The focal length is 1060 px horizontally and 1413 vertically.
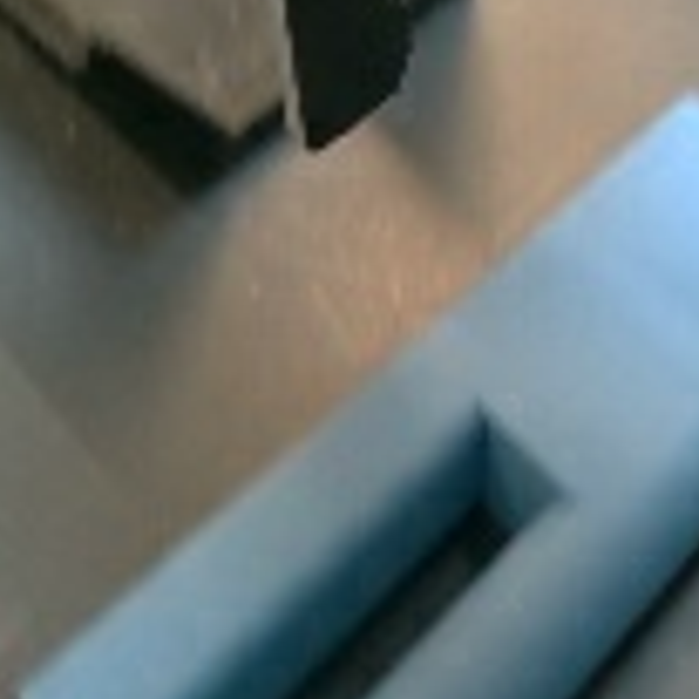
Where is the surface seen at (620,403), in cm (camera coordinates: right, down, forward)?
(4.4, 0.7, 17.0)

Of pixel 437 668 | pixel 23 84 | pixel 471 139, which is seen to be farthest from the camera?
pixel 23 84

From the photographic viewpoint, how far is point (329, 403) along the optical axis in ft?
0.662

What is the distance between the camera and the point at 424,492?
0.168 metres

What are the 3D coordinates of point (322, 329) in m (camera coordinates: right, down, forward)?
(-0.005, -0.003, 0.212)

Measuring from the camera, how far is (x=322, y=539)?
161 millimetres

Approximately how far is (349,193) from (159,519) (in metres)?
0.072

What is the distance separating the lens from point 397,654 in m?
0.171

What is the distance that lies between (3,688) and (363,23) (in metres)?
0.097

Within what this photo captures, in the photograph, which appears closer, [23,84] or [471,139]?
[471,139]

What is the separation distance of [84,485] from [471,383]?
72 mm

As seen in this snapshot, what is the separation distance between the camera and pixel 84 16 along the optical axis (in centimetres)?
20.6

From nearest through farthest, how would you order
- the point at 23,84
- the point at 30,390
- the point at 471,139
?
the point at 30,390 < the point at 471,139 < the point at 23,84

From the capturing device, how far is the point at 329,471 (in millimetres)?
168

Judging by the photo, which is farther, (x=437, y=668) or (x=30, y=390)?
(x=30, y=390)

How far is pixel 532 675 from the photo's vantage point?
0.148 m

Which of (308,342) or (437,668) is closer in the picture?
(437,668)

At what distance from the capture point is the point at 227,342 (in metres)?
0.212

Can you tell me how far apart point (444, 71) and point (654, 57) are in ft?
0.164

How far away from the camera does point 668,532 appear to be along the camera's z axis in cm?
16.0

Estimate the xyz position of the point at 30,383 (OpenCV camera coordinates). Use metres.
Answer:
(-0.059, 0.005, 0.211)

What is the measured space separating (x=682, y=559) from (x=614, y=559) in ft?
0.054

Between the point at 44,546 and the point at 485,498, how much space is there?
0.251 feet
